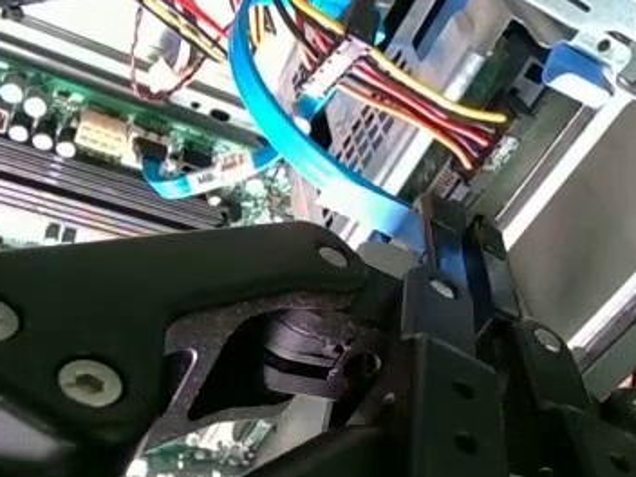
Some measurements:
The 3D distance between the spot at (94, 389) and the spot at (392, 407) comes to 3.7cm.
Weighing the spot at (196, 174) against the spot at (327, 454) for camera distance, the nearer is the spot at (327, 454).
Of the spot at (392, 407) and the spot at (474, 324), the camera is farther from the spot at (474, 324).
Depth-wise, of the spot at (94, 389) and the spot at (626, 89), the nearer is the spot at (94, 389).
The spot at (537, 344) is at a depth of 12.7cm.
The Euclidean distance from the spot at (626, 89) to the spot at (327, 454) measures 14.0cm.
